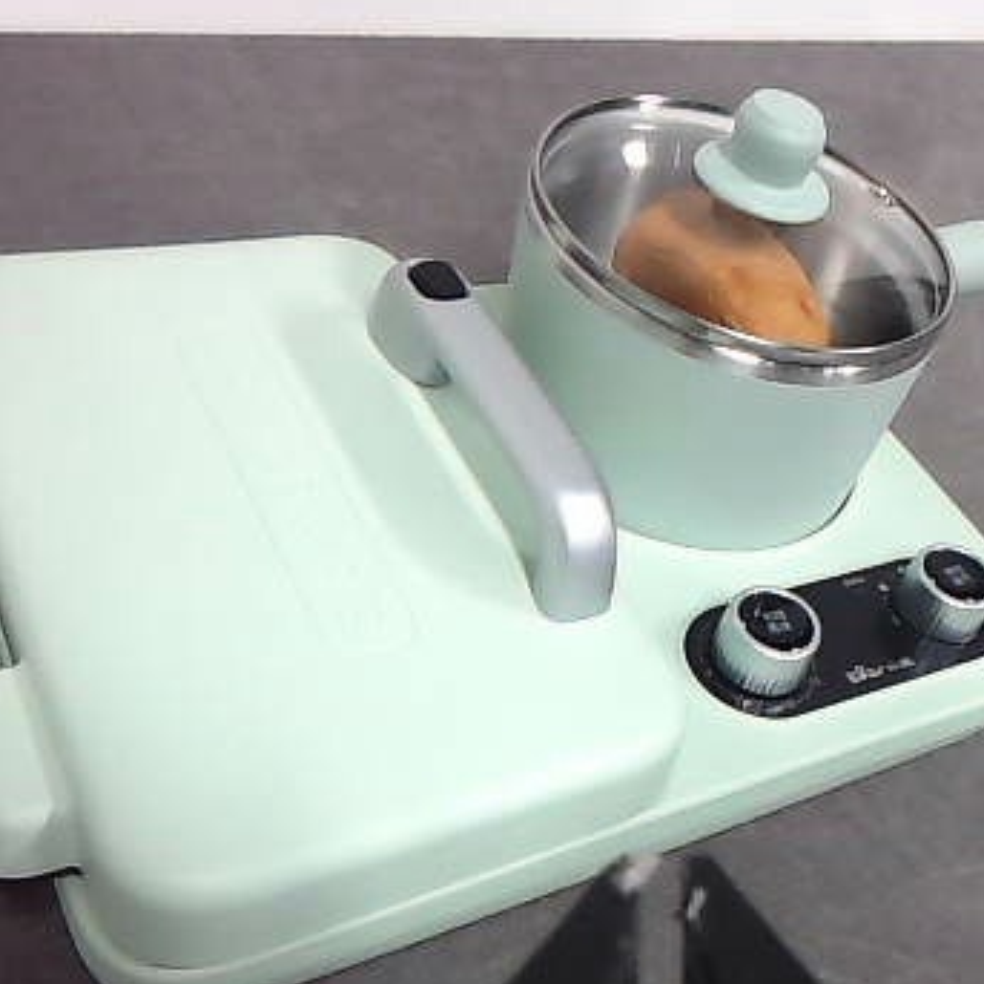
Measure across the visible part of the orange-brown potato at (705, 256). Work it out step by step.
Real size: about 8.0 cm
Edges: (634, 218), (828, 323)
Size in pixels = sqrt((828 - 634)^2 + (323 - 218)^2) = 221 px
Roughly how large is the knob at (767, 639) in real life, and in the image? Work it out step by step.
Real size: about 3.6 cm
Edges: (767, 589), (767, 695)
Size in pixels = 695 - 589 = 106 px
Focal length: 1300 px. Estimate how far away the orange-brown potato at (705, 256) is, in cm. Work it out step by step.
Distance = focal length * real size / size in pixels = 1300 * 8.0 / 221 = 47.1 cm
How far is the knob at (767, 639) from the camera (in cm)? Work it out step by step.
Distance = focal length * real size / size in pixels = 1300 * 3.6 / 106 = 44.2 cm
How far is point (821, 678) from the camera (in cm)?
43.9
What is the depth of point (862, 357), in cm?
42.0
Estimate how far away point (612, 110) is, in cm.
49.0
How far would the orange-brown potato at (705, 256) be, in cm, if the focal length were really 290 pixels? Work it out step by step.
Distance = focal length * real size / size in pixels = 290 * 8.0 / 221 = 10.5 cm
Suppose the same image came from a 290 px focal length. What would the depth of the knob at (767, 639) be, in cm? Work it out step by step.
Distance = focal length * real size / size in pixels = 290 * 3.6 / 106 = 9.8 cm
